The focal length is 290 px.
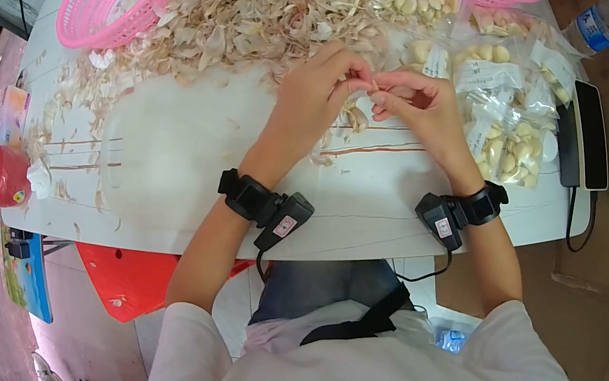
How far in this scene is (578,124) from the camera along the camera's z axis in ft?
0.860

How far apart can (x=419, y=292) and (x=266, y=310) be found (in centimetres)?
79.8

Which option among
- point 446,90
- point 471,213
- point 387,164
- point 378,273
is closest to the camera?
point 446,90

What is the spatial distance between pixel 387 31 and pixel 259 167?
25.2cm

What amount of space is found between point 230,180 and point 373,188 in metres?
0.167

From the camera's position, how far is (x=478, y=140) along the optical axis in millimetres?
297

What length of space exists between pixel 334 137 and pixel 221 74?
0.544ft

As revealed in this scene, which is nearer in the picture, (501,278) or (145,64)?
(501,278)

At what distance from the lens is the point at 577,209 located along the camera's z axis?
30.6cm

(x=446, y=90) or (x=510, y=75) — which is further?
(x=510, y=75)

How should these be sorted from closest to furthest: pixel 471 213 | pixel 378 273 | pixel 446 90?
pixel 446 90 < pixel 471 213 < pixel 378 273

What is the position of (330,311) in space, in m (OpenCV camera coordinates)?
(0.041, 0.197, 0.441)

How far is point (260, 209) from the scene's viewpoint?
0.288 meters

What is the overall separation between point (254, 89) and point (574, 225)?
0.527 m

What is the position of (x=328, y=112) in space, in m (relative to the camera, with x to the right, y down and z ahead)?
(0.022, -0.071, 0.255)

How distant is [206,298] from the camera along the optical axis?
1.016 ft

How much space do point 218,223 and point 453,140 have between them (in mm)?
250

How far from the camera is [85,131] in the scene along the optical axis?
1.172 ft

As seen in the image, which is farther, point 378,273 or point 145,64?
point 378,273

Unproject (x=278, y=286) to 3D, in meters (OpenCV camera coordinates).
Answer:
(-0.044, 0.162, 0.469)

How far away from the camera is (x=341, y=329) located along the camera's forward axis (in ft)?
1.225

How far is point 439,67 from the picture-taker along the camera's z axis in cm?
30.4

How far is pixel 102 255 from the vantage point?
58.7cm
